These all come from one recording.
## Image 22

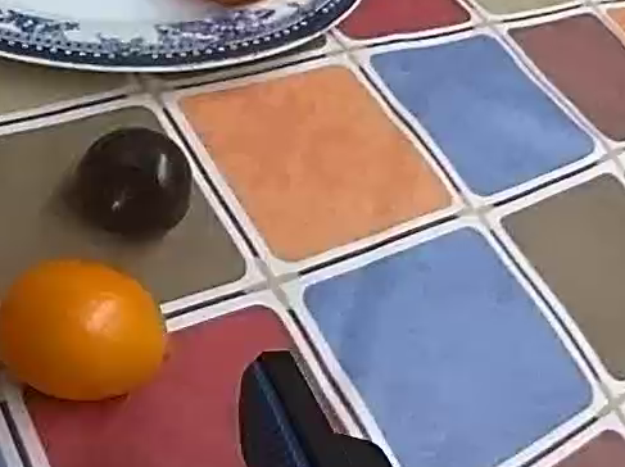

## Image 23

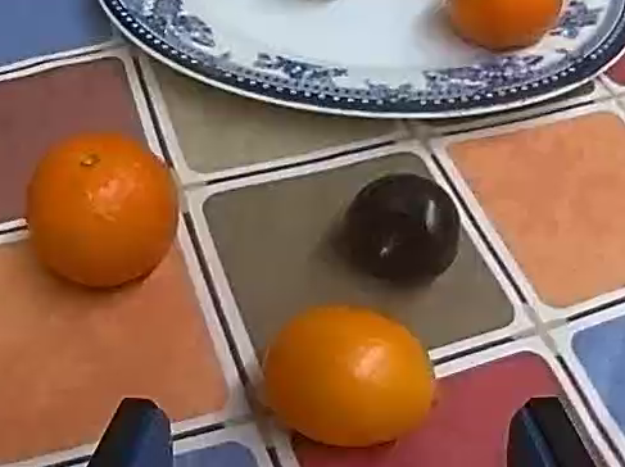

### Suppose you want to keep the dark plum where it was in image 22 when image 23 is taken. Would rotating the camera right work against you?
no

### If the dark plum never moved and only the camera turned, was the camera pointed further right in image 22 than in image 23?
yes

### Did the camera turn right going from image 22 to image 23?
no

